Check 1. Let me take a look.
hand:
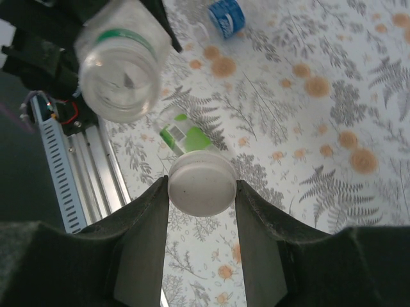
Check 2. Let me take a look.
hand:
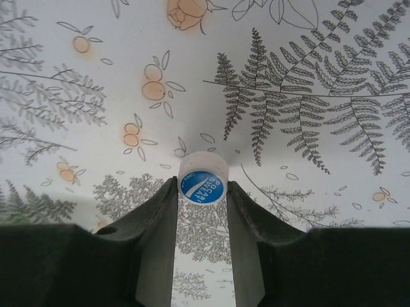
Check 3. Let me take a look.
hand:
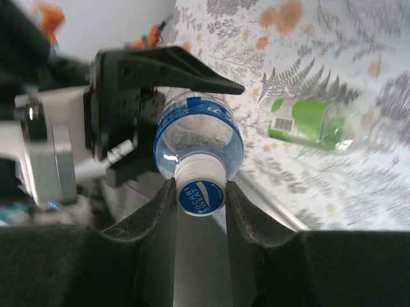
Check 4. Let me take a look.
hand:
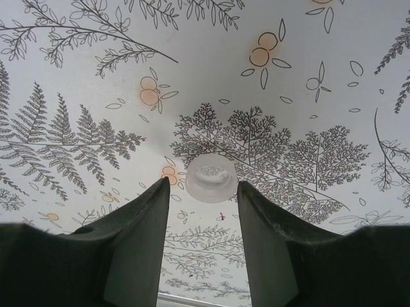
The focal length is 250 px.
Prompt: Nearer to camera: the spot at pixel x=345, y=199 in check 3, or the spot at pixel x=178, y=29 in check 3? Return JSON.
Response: {"estimate": "spot at pixel x=345, y=199 in check 3"}

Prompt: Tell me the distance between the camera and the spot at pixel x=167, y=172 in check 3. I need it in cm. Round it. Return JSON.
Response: {"estimate_cm": 18}

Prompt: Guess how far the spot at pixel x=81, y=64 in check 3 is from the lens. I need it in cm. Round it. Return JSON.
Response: {"estimate_cm": 22}

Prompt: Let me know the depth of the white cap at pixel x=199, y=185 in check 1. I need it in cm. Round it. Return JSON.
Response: {"estimate_cm": 14}

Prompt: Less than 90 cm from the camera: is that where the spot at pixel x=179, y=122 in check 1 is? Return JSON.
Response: {"estimate": true}

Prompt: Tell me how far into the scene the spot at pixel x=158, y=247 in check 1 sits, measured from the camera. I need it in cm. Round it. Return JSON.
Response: {"estimate_cm": 11}

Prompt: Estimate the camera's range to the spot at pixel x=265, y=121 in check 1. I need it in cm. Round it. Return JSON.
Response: {"estimate_cm": 44}

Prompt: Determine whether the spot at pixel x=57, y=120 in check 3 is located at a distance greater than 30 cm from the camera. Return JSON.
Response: {"estimate": false}

